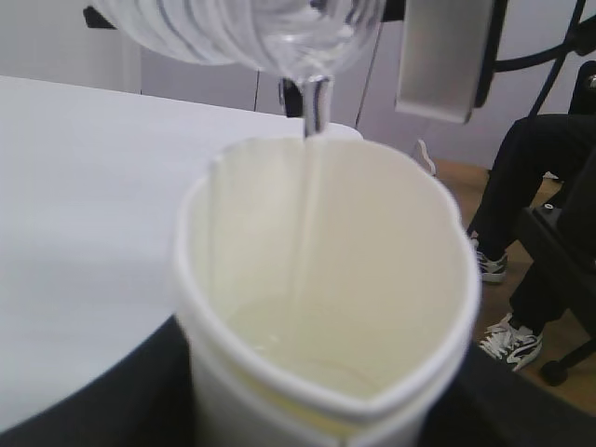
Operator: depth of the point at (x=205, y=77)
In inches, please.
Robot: That's 63.3 in.
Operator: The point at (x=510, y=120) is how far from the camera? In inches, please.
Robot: Approximately 81.4 in.
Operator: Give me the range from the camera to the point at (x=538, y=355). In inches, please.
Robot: It's 47.0 in away.
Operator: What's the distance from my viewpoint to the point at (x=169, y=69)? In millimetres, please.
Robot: I'd estimate 1574 mm.
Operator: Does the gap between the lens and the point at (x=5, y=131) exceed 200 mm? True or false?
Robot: true
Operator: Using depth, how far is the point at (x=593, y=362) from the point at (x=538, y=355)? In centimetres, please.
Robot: Roughly 15.6 cm.
